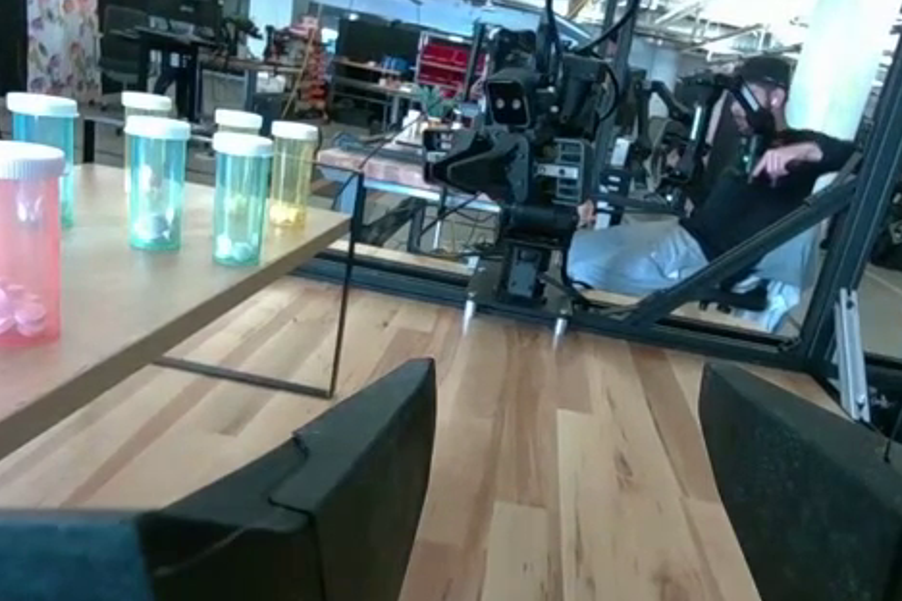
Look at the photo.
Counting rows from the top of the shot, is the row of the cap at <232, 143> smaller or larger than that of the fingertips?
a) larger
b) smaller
b)
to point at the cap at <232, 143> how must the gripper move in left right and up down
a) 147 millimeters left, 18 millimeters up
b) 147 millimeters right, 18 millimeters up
a)
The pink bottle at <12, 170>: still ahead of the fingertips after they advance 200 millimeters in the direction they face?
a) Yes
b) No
b)
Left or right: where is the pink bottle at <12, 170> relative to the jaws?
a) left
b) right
a)
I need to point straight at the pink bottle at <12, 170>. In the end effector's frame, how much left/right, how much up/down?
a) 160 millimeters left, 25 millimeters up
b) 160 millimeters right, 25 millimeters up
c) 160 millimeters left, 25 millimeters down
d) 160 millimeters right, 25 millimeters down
a)
